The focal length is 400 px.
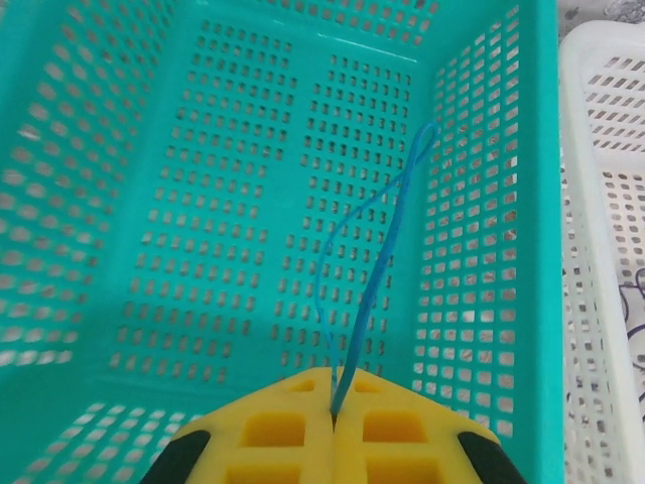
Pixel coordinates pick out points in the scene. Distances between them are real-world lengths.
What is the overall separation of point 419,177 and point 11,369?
265 millimetres

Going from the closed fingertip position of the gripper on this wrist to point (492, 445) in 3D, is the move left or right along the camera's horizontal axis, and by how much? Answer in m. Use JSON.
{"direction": "right", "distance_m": 0.024}

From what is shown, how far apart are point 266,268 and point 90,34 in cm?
15.8

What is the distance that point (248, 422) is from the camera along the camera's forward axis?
0.226 feet

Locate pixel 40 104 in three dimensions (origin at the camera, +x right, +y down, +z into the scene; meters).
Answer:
(-0.124, -0.060, 0.169)

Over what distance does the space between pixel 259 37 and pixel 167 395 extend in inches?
10.15

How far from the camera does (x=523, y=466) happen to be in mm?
170

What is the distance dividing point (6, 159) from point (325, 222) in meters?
0.174

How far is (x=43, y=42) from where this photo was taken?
0.544 feet

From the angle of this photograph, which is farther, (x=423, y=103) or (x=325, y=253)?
(x=423, y=103)

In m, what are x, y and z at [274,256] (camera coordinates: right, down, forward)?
(-0.035, 0.009, 0.262)

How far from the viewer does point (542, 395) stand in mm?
171

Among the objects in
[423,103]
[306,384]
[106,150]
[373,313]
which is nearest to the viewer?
[306,384]

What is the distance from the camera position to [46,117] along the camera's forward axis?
0.571 ft

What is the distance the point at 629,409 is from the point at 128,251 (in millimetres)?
277

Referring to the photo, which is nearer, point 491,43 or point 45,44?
point 45,44

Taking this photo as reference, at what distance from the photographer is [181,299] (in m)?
0.245

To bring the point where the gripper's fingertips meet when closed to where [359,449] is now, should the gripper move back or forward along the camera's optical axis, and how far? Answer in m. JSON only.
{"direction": "back", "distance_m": 0.034}

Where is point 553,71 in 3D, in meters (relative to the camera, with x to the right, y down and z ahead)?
(0.125, -0.095, 0.216)

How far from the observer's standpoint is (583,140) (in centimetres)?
20.9

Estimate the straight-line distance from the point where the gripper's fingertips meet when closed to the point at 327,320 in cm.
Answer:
16.6

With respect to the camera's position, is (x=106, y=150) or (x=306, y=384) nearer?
(x=306, y=384)

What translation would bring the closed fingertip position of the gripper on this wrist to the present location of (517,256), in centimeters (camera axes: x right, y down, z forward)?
(9.5, -2.8, 10.7)

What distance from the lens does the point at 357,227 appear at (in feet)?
0.920

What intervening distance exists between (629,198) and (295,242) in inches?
11.56

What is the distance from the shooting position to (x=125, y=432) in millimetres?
192

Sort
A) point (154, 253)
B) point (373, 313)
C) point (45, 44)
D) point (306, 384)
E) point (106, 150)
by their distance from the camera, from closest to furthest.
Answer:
point (306, 384) → point (45, 44) → point (106, 150) → point (154, 253) → point (373, 313)
